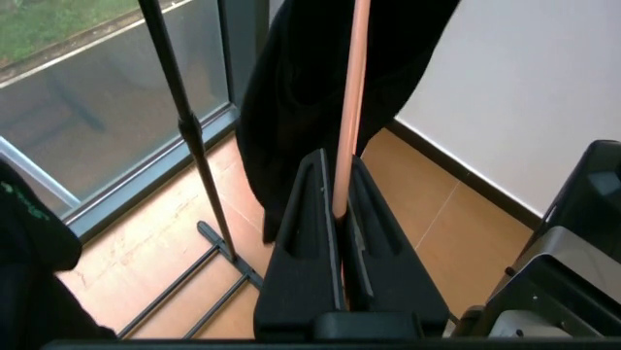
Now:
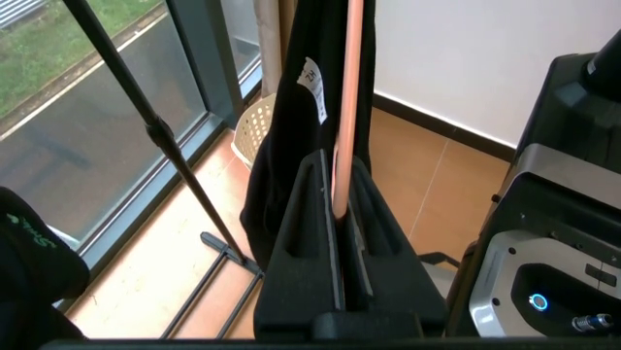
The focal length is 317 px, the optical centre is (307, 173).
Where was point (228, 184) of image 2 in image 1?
[234, 179]
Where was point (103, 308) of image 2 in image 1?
[86, 274]
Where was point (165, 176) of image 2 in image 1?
[176, 156]
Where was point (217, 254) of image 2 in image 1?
[210, 246]
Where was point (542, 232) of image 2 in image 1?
[552, 319]
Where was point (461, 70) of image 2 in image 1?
[488, 119]
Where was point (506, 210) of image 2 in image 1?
[519, 288]
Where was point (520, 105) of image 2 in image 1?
[539, 166]
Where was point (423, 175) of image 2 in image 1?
[428, 212]
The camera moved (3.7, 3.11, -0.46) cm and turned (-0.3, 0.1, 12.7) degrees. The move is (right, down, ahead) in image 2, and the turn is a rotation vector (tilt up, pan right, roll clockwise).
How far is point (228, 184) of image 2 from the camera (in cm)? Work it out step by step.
Same point in image 1: (234, 179)
Lens distortion: small
Without the rotation = (234, 179) rotated by (0.3, -0.1, -12.7) degrees = (236, 193)
Disparity in y = 193 - 184 = 9 px, too small to triangulate
Estimated depth ≈ 130.0 cm
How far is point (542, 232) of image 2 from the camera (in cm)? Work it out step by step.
Same point in image 1: (552, 319)
Lens distortion: small
Without the rotation = (552, 319) rotated by (0.3, -0.1, -12.7) degrees = (576, 260)
Disparity in x = 576 - 542 = 34 px
Pixels from centre = 576 - 307 = 269 px
Depth = (focal length · move right - pixels from centre · move ahead) / disparity = (317 · 3.7 - 269 · (-0.46)) / 34 = (1172.9 - (-123.74)) / 34 = 1296.64 / 34 = 38.1 cm
